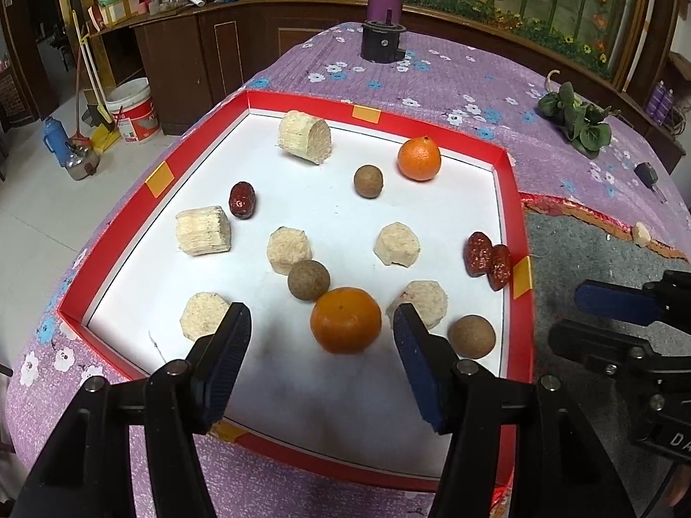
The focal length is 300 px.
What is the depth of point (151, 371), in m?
0.134
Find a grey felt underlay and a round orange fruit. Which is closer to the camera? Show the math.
Grey felt underlay: at (570, 251), depth: about 18.6 cm
Round orange fruit: at (345, 322), depth: about 13.1 cm
Depths: 13.1 < 18.6
Closer: round orange fruit
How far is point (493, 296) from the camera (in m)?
0.167
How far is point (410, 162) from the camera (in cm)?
21.4
